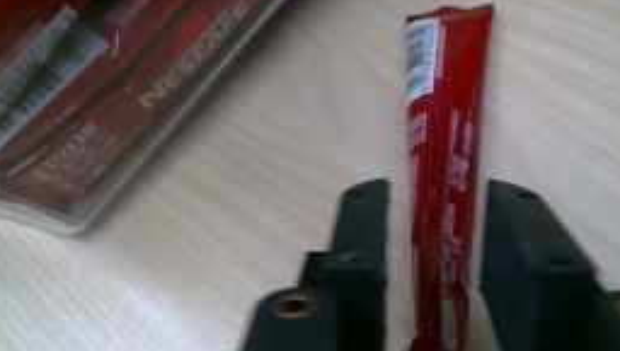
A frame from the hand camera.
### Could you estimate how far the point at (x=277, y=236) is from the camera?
Its depth is about 0.141m.

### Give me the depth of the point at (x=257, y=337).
Roughly 0.065m from the viewpoint.

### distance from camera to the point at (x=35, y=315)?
Around 0.145m.

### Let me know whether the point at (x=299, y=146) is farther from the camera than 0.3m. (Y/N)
N

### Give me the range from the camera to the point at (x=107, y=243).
I'd say 0.151m.

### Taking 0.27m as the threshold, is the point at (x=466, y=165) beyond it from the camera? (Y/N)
N

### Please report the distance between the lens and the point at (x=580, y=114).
The camera is 0.138m from the point at (x=580, y=114).

